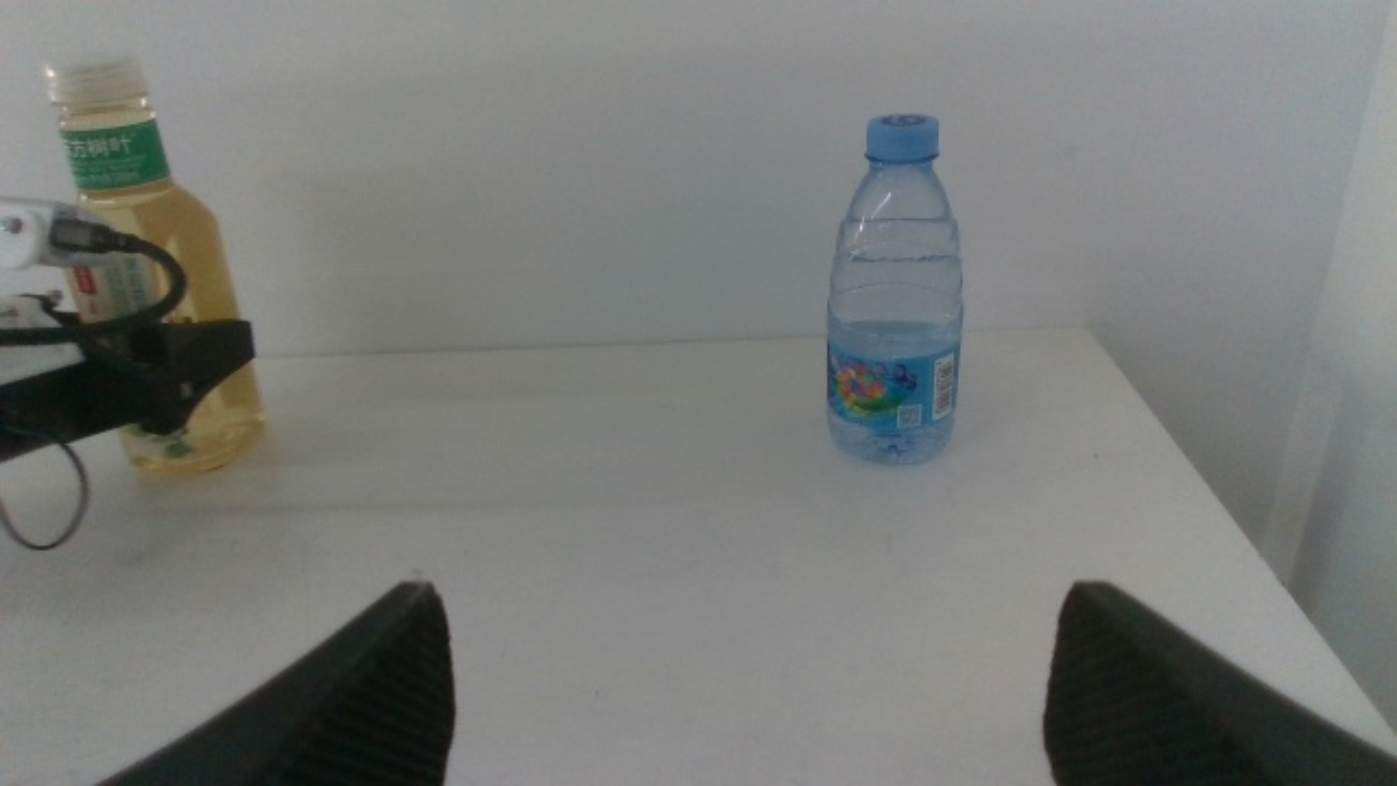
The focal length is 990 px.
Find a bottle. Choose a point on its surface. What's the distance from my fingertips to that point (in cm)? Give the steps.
Where the fingertips would meet: at (753, 654), depth ~ 11.9 cm
Bottle: at (896, 276), depth ~ 46.1 cm
Ahead = object depth - fingertip depth = 46.1 - 11.9 = 34.2 cm
Right of the fingertips ~ 8.6 cm
Down from the fingertips ~ -8.5 cm
Total distance = sqrt(ahead**2 + right**2 + down**2) = sqrt(34.2**2 + 8.6**2 + (-8.5)**2) = 36.3 cm
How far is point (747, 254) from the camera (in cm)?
63.7
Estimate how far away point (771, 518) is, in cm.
46.7
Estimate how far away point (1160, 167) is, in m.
0.60
